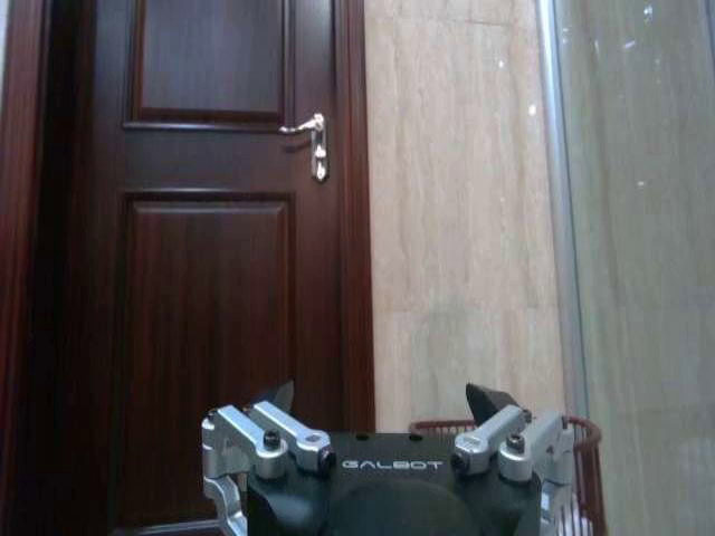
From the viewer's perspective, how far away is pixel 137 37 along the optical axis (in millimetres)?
999

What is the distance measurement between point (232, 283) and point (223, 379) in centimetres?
18.8

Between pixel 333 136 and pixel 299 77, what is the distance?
0.541ft

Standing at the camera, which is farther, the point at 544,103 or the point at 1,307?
the point at 544,103

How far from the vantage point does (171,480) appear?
906mm

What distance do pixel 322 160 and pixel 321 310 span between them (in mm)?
313

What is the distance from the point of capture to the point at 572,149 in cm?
97.3

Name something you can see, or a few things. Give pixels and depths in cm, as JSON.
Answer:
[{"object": "dark door", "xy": [213, 257], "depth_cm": 96.6}]

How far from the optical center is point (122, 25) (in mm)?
996

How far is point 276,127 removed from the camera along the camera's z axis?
1.02 metres

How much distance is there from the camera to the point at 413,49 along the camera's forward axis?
39.13 inches

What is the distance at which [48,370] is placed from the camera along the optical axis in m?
0.85

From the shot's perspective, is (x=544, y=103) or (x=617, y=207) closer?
(x=617, y=207)

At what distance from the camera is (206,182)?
0.98 m

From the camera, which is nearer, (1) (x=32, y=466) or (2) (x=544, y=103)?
(1) (x=32, y=466)

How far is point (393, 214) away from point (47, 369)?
870mm

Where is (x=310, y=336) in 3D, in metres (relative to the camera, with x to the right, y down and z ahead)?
(-0.141, 0.127, 0.974)

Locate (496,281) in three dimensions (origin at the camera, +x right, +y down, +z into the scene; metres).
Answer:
(0.349, 0.017, 0.953)
